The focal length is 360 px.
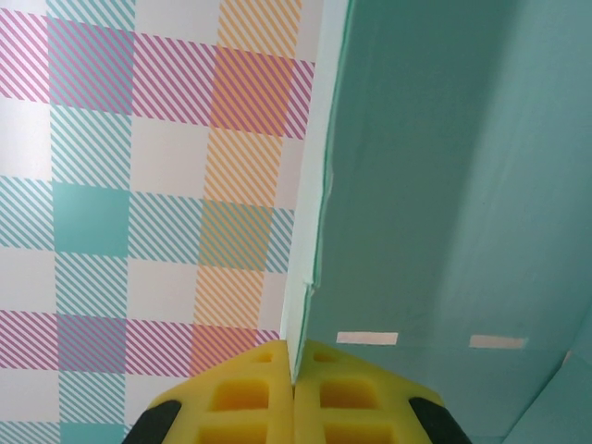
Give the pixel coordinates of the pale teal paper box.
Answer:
(435, 185)

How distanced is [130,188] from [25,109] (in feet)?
0.451

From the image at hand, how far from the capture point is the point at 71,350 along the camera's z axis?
1.593 ft

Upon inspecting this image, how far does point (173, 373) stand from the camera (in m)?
0.510

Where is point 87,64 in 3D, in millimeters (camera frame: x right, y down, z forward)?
(-222, -173, 392)

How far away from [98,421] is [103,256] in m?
0.258

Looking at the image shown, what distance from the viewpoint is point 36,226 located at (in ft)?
1.426

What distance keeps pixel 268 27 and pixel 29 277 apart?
420 millimetres

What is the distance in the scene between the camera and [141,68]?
399 mm

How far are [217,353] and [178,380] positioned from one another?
7.1 centimetres

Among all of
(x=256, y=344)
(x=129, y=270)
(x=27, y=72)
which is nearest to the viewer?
(x=27, y=72)

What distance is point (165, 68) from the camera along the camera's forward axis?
401 mm

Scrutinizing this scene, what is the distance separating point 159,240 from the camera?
455 millimetres

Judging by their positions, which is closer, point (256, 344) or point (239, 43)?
point (239, 43)

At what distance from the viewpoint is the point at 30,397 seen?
499 millimetres

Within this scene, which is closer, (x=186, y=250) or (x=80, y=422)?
(x=186, y=250)

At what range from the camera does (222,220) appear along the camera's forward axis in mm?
455

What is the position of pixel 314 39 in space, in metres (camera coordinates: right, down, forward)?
(0.026, -0.207, 0.407)
